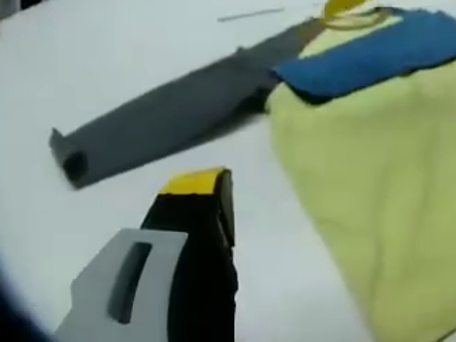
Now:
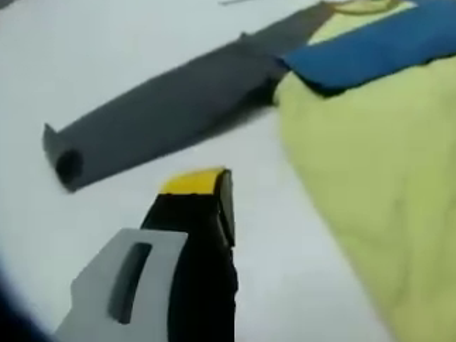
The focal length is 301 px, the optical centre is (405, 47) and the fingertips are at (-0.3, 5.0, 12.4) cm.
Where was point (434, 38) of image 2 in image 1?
[418, 50]
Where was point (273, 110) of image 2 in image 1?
[264, 117]
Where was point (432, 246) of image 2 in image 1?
[409, 244]
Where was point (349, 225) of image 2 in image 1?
[333, 224]
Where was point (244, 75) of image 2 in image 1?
[240, 85]
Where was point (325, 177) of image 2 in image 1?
[312, 179]
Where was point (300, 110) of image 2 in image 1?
[289, 117]
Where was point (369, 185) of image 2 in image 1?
[351, 186]
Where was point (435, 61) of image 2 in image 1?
[418, 72]
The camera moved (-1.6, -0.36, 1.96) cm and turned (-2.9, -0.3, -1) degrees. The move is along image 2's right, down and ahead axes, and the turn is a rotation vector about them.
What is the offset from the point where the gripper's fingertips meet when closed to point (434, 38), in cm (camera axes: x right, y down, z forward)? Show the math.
Match in image 1: (418, 50)
Lens distortion: small
Without the rotation = (418, 50) rotated by (2.9, 0.3, 1) degrees = (420, 35)
Disparity in x = 420 − 434 = -14 px
Pixels from centre = 420 − 405 = 15 px
Depth = (focal length × move right − pixels from centre × move ahead) / disparity = (301 × (-1.6) − 15 × 1.96) / (-14) = (-481.6 − 29.4) / (-14) = -511 / (-14) = 36.5 cm
Right of the camera = (x − centre x) × depth / focal length = (434 − 405) × 36.5 / 301 = 3.5 cm
Down from the camera = (y − centre y) × depth / focal length = (38 − 47) × 36.5 / 301 = -1.1 cm
Offset = (right, down, depth) − fingertips = (3.5, -1.1, 36.5) − (-0.3, 5.0, 12.4) = (3.8, -6.1, 24.1) cm
If I closed now, would that point be between the fingertips? no
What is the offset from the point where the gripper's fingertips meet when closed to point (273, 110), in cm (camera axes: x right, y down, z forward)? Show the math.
Match in image 1: (264, 117)
Lens distortion: too large to triangulate
Depth by eye ≈ 24.3 cm
Right of the camera ≈ -11.6 cm
Down from the camera ≈ 5.6 cm
Offset = (right, down, depth) − fingertips = (-11.6, 5.6, 24.3) − (-0.3, 5.0, 12.4) = (-11.3, 0.6, 11.9) cm
If I closed now, would that point be between the fingertips? no
